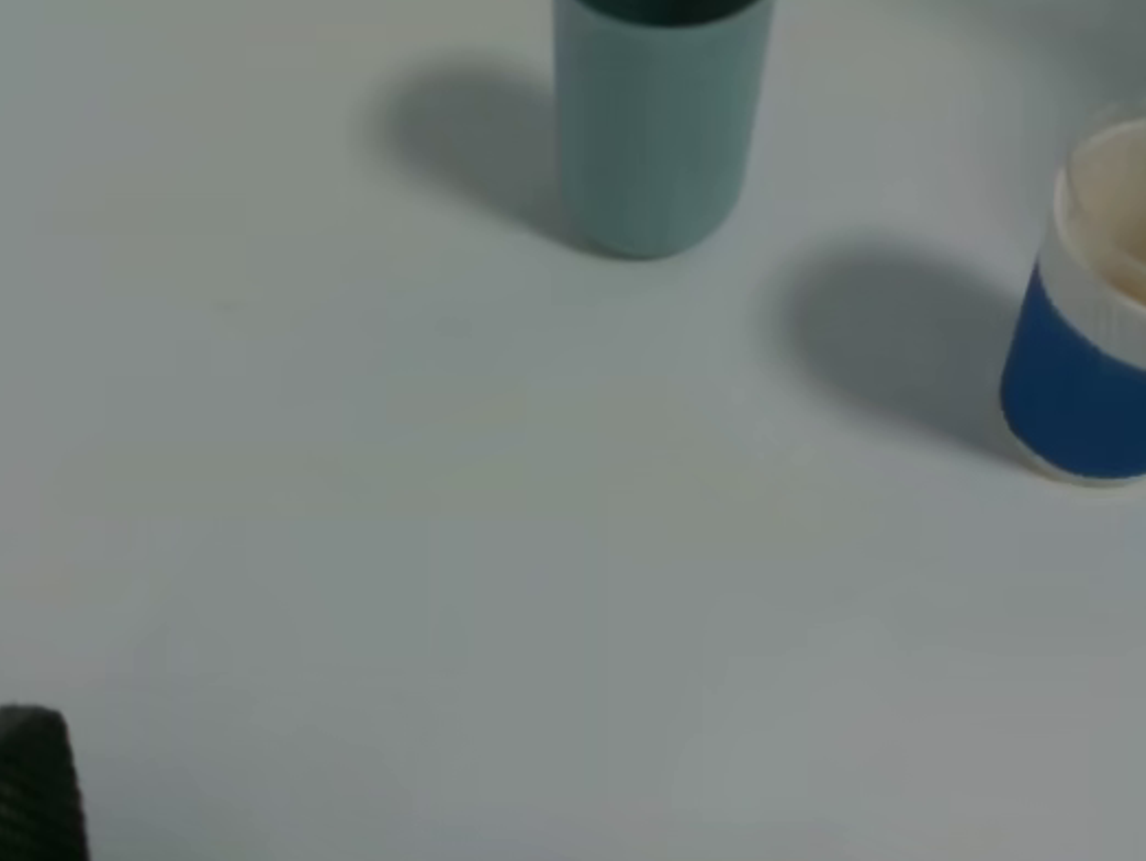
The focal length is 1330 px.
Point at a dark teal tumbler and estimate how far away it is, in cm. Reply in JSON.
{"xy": [666, 97], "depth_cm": 38.0}
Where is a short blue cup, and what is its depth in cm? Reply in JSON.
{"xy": [1118, 339], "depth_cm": 33.6}
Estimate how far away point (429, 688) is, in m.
0.364
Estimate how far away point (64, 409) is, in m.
0.419
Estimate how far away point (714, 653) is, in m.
0.367
